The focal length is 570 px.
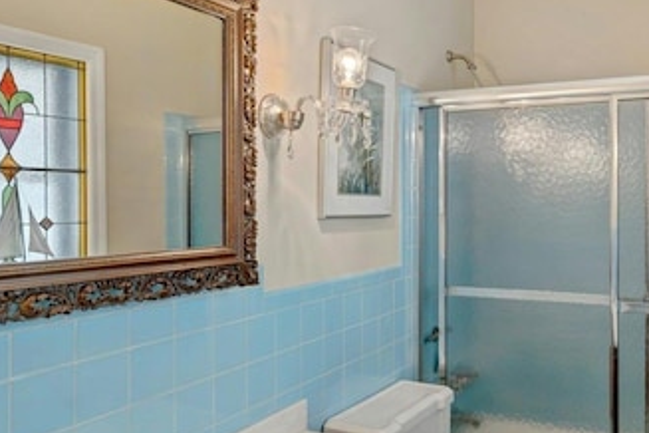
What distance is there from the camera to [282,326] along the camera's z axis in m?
1.59

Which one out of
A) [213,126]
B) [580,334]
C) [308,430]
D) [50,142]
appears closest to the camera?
[50,142]

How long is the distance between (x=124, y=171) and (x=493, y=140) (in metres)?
1.48

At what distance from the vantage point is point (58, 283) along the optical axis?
3.55 feet

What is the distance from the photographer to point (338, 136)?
1.79 m

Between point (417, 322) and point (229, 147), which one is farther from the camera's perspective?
point (417, 322)

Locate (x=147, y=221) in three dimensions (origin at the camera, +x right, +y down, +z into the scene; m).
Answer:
(-0.35, 0.01, 1.25)

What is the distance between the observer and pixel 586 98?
197cm

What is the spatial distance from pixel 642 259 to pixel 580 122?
552 mm

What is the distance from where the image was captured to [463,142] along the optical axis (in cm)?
227

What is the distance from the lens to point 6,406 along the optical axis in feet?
3.39

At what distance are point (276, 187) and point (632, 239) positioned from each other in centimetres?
128

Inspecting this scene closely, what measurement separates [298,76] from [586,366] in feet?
4.82

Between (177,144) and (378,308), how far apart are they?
1.02 meters

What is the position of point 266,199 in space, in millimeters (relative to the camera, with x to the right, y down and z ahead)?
(-139, -46, 1558)

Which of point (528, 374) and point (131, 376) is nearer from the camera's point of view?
point (131, 376)

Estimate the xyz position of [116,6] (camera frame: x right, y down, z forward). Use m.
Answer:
(-0.39, -0.41, 1.18)

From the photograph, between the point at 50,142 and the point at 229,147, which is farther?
the point at 229,147

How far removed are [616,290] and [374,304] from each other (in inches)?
34.7

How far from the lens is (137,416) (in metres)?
1.24

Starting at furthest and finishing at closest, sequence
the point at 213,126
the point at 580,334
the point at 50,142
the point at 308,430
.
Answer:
the point at 580,334, the point at 308,430, the point at 213,126, the point at 50,142

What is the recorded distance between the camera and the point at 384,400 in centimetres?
193

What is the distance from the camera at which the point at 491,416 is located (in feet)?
7.37
